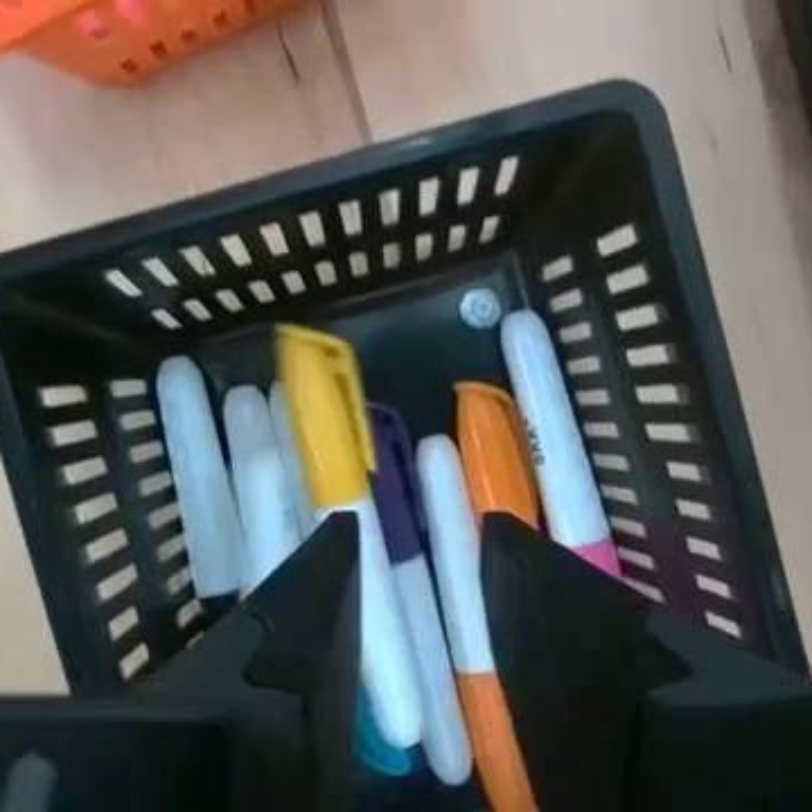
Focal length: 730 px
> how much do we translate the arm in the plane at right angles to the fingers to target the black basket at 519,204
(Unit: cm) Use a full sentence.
For a straight-on approach to the black basket at 519,204, shift the end effector 2.1 cm to the right and 4.4 cm up.
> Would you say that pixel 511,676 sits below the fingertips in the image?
Yes.
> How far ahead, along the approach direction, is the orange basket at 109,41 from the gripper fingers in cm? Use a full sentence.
In the gripper's forward direction, the gap from the tips to the orange basket at 109,41 measures 5.0 cm.
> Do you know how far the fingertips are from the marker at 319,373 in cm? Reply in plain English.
Straight-line range from the fingertips to the marker at 319,373: 4.6 cm.
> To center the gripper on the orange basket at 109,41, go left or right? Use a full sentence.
To reach the orange basket at 109,41, the hand has to go left.
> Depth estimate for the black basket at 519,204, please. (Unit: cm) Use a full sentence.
The distance from the camera to the black basket at 519,204 is 13.5 cm.
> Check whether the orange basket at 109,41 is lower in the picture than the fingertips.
No.
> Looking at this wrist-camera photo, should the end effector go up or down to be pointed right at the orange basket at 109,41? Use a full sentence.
The gripper, to aim squarely at the orange basket at 109,41, must move in the image up.
